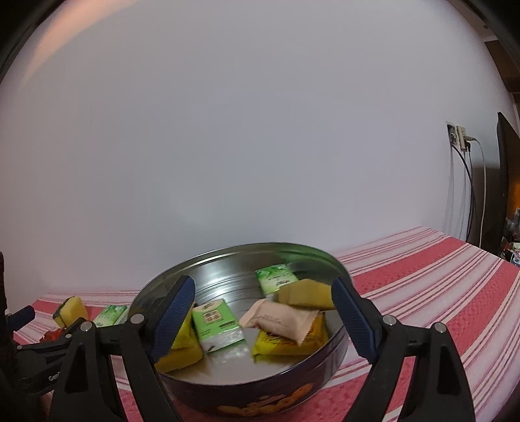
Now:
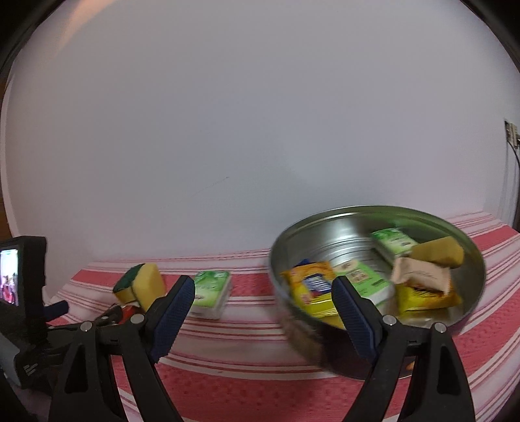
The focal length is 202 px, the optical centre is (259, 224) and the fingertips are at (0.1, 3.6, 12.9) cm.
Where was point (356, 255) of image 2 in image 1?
[234, 294]
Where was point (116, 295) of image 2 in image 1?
[55, 321]
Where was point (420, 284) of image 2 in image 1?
[268, 330]
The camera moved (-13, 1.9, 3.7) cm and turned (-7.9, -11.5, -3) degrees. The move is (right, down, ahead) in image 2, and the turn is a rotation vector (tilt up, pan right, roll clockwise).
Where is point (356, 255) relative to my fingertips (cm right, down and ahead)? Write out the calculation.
In image 1: (234, 294)
Lens distortion: too large to triangulate
Depth ≈ 29.4 cm
Right of the camera ≈ 15.4 cm
Down from the camera ≈ 4.9 cm
Offset = (right, down, depth) - fingertips = (15.4, 4.9, 29.4) - (0.1, 3.6, 12.9) = (15.3, 1.3, 16.5) cm
Between the fingers? no
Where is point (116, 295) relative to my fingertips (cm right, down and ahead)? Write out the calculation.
In image 1: (55, 321)
Lens distortion: too large to triangulate
Depth ≈ 24.2 cm
Right of the camera ≈ -22.5 cm
Down from the camera ≈ 11.1 cm
Offset = (right, down, depth) - fingertips = (-22.5, 11.1, 24.2) - (0.1, 3.6, 12.9) = (-22.6, 7.5, 11.3) cm
Between the fingers? no
